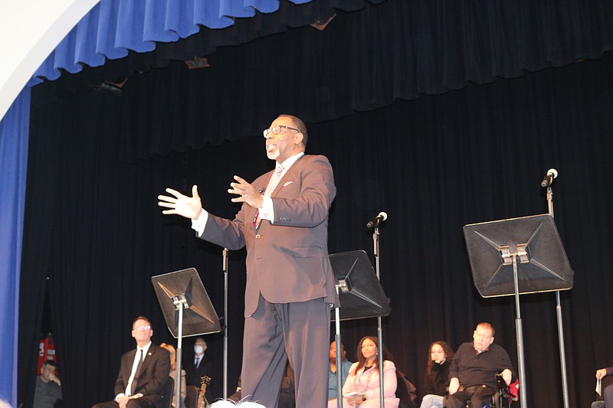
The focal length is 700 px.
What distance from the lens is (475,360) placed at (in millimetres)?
5918

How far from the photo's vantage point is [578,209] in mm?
6469

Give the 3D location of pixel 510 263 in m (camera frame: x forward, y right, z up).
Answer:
(3.62, 1.06, -0.31)

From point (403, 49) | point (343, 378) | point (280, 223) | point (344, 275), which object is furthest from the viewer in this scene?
point (343, 378)

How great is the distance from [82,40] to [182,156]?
4704 millimetres

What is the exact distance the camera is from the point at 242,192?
2.86 m

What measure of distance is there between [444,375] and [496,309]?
0.87m

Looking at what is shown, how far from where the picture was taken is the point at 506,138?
6.98 m

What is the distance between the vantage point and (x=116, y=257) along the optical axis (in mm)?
8242

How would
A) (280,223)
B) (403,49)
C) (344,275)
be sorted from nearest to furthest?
(280,223)
(344,275)
(403,49)

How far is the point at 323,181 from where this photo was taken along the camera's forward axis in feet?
10.4

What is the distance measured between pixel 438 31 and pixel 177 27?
2.57 metres

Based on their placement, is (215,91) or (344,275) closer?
(344,275)

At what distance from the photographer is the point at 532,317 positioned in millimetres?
6570

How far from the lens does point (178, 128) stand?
6.97 meters

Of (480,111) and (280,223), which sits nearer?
(280,223)

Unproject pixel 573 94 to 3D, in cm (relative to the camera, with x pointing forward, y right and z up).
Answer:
(670, 256, 105)

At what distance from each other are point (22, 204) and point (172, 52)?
160cm

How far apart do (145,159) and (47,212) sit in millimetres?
1584

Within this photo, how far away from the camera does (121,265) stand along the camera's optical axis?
327 inches

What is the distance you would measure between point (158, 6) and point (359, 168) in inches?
162

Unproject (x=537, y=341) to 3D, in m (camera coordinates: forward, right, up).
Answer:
(6.50, 2.15, -1.28)
